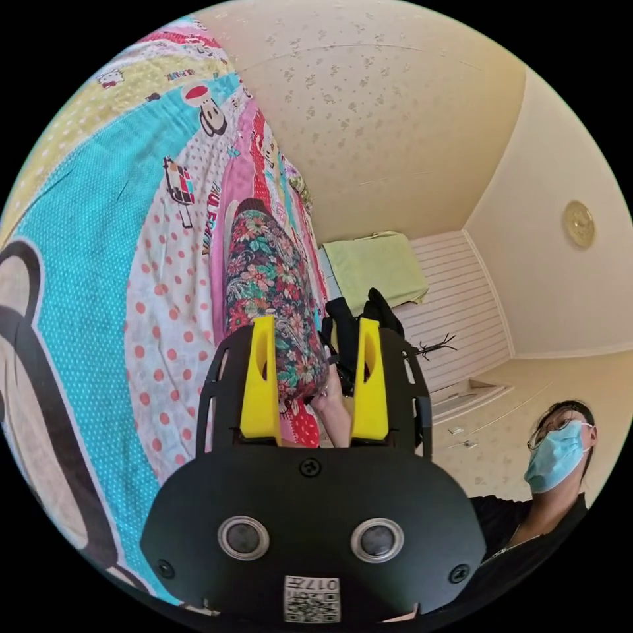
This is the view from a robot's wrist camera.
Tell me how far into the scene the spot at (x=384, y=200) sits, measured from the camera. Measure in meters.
Around 1.517 m.
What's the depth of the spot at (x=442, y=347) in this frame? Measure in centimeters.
About 196.4 cm from the camera.
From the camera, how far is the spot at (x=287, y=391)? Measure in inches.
Around 8.1 in.
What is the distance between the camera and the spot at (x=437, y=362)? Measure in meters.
It's 1.952 m away.
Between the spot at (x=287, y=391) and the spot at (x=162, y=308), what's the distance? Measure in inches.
The distance is about 6.2 in.
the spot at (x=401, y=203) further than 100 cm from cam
yes
